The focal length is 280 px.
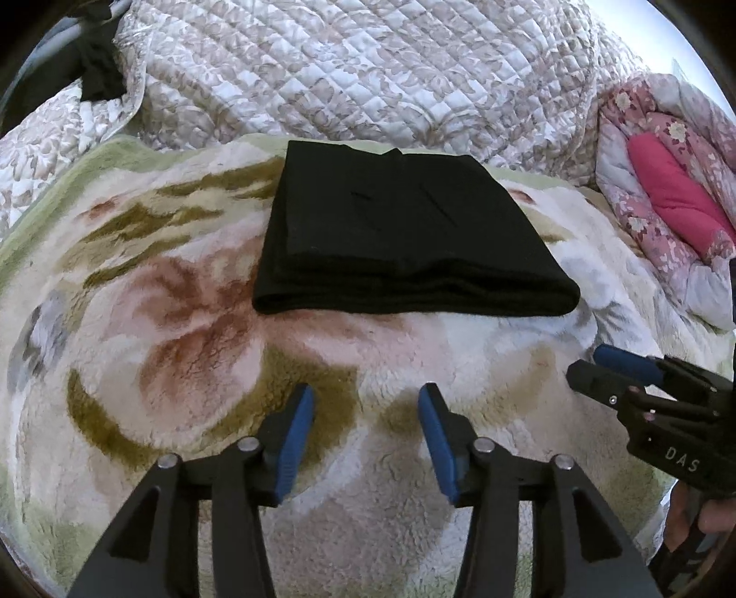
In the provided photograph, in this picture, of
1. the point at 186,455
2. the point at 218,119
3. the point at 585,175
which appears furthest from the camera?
the point at 585,175

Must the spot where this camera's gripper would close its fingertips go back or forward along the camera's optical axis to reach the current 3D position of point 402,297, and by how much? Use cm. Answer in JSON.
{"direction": "forward", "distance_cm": 2.1}

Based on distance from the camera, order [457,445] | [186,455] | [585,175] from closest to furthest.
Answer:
[457,445]
[186,455]
[585,175]

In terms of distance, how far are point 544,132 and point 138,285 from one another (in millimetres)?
601

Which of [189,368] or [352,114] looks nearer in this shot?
[189,368]

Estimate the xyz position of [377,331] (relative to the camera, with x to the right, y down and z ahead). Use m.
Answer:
(0.007, 0.008, 0.147)

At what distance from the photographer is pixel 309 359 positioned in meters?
0.134

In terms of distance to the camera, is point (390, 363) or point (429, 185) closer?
point (390, 363)

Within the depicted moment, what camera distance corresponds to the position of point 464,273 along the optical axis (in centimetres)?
14.5

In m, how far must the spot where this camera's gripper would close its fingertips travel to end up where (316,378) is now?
0.023

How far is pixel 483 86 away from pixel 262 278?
0.430m

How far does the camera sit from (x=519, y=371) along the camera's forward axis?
0.460 feet

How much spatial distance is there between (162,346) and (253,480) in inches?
4.60

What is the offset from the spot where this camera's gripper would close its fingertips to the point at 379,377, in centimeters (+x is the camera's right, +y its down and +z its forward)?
(0.8, -0.6, 0.0)

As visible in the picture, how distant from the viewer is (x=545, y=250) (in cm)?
18.6

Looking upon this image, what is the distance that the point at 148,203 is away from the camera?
0.175 metres

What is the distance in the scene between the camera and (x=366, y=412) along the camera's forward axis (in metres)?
0.120

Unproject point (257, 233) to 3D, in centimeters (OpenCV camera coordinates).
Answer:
(-8.3, -6.4, 20.5)

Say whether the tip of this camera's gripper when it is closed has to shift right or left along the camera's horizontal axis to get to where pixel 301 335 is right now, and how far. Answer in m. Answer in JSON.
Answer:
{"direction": "left", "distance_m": 0.031}

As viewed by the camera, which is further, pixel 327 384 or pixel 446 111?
pixel 446 111

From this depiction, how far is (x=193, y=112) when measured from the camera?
27.5 centimetres

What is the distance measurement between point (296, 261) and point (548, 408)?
15.4cm

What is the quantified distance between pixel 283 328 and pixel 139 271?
0.116 m

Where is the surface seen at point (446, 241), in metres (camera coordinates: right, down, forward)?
(0.049, -0.044, 0.159)

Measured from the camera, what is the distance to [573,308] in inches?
6.76

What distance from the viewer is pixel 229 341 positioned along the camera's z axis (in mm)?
144
